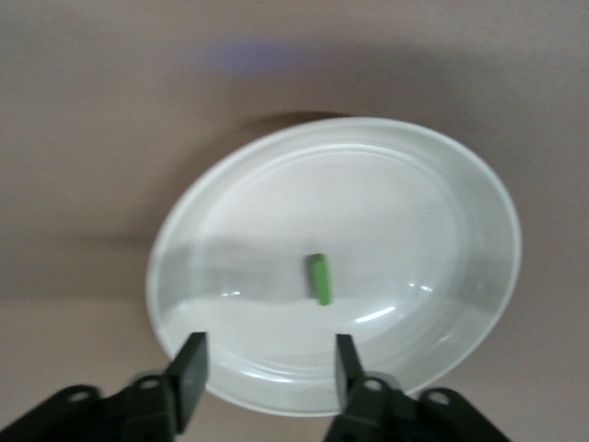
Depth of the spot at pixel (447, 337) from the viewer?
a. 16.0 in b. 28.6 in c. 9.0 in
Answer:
c
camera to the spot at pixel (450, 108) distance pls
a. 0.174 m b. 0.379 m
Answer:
a
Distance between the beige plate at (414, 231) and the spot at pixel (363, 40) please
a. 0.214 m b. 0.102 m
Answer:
b
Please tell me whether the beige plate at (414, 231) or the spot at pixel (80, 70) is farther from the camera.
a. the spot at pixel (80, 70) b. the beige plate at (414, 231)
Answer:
b
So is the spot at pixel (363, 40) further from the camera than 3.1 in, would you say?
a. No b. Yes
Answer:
b
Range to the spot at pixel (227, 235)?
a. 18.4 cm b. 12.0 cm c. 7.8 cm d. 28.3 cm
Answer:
a
